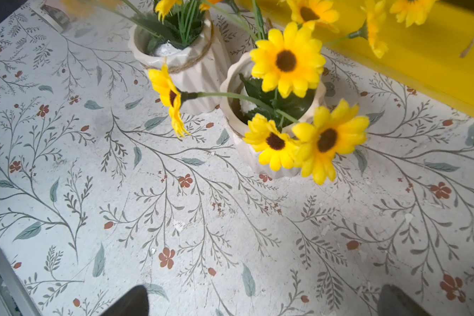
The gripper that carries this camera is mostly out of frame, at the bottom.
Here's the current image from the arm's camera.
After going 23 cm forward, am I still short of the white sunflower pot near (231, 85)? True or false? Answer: False.
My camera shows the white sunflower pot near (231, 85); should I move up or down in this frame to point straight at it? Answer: up
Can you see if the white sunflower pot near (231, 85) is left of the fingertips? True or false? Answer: True.
